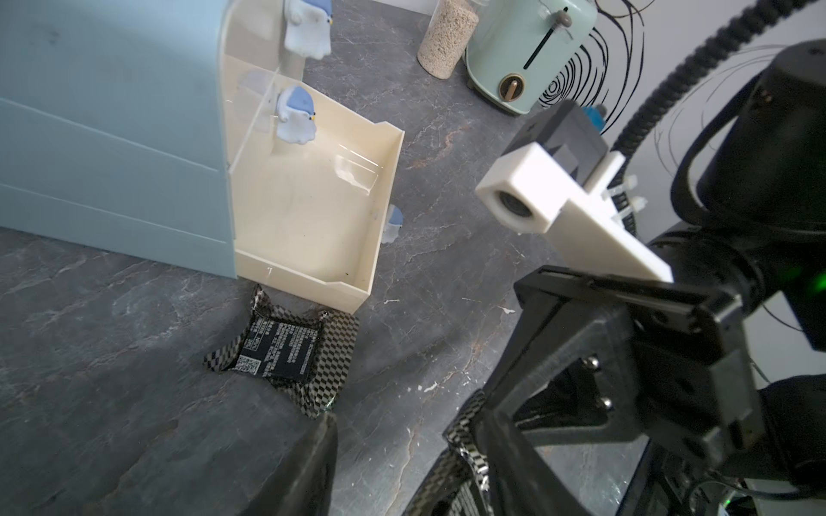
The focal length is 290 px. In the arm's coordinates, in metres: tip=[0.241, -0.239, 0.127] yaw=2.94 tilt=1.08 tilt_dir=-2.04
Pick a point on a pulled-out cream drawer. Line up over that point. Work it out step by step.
Pulled-out cream drawer: pixel (389, 188)
Going straight down, the gripper lands at: (327, 436)
Gap right in the image ≈ 0.016 m
Gap up in the image ≈ 0.168 m
Image right, in the arm's axes = (cos(yaw), sin(yaw)) = (cos(2.94), sin(2.94)) = (-0.980, 0.200)
Image up, in the arm's axes = (-sin(yaw), cos(yaw)) = (-0.200, -0.980)
Move = gap right × image right + gap up × image up = 0.016 × (-0.980, 0.200) + 0.168 × (-0.200, -0.980) = (-0.049, -0.161) m
New position = tip + move = (0.241, -0.239) + (-0.049, -0.161) = (0.192, -0.400) m
Length of the move = √((-0.049)² + (-0.161)²) = 0.168 m
Lined up already (within 0.02 m)? 0.168 ≥ 0.02, so no
